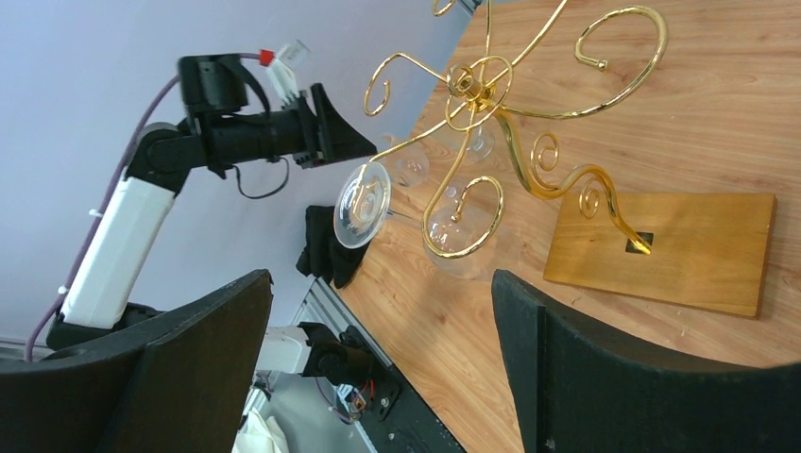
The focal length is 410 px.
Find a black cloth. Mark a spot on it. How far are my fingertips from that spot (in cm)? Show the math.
Where the fingertips would meet: pixel (380, 277), depth ≈ 14.9 cm
Black cloth: pixel (329, 261), depth ≈ 88.5 cm
Ahead = object depth - fingertip depth = 88.5 - 14.9 = 73.6 cm
Right of the fingertips ≈ -14.1 cm
Down from the fingertips ≈ 6.3 cm
Distance = √(ahead² + right² + down²) = √(73.6² + (-14.1)² + 6.3²) = 75.2 cm
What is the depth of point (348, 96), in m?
0.868
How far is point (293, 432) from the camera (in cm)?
82.8
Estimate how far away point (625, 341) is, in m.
0.082
